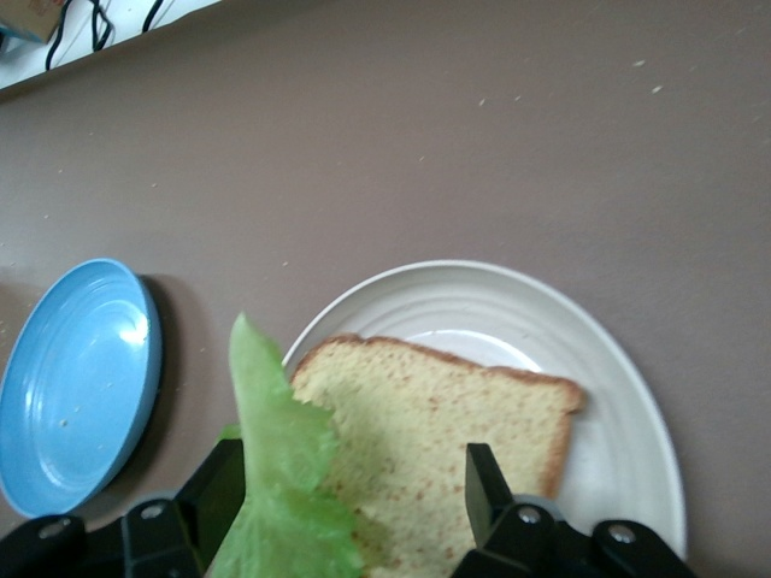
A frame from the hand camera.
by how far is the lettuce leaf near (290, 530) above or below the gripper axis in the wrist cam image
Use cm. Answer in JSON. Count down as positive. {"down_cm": 2.8}
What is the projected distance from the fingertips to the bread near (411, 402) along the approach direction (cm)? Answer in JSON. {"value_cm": 5.6}
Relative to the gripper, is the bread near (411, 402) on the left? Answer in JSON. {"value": false}
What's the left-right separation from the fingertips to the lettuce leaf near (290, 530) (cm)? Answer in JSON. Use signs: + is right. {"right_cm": -2.5}
